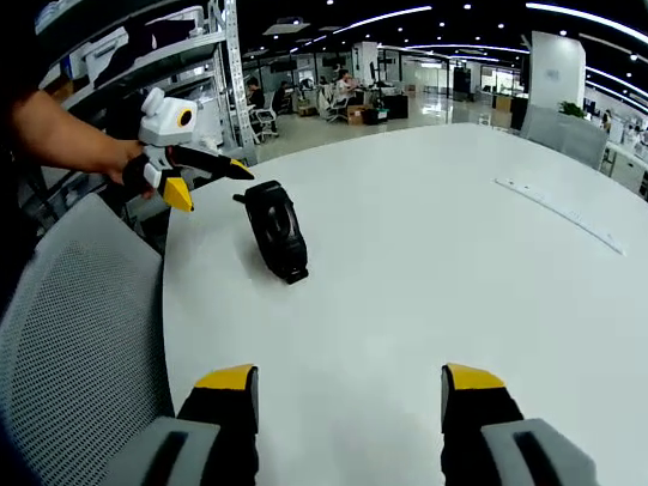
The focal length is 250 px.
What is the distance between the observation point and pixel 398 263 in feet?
0.857

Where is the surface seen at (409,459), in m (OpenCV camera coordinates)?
(0.049, 0.138, 0.110)

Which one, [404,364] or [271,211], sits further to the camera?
[271,211]

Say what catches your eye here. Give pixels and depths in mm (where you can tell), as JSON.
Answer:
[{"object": "grey mesh chair", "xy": [59, 336]}, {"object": "tape measure", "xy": [277, 231], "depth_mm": 253}]

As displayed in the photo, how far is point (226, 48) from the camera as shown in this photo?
735 mm

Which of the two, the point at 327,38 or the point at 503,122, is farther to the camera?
the point at 327,38

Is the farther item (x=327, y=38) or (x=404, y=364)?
(x=327, y=38)

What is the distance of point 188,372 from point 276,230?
16.4 cm

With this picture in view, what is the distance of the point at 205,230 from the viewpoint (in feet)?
1.265

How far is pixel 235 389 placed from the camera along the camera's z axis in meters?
0.081

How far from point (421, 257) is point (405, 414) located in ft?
0.558

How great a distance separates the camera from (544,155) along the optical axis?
22.20 inches

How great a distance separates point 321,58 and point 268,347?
22.087ft

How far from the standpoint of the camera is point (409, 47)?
14.800 ft

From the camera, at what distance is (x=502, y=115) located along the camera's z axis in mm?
3765

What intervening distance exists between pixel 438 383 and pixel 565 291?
19.2 centimetres

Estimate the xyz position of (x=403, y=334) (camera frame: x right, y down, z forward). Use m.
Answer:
(0.064, 0.076, 0.192)

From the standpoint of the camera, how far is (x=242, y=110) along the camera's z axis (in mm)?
912
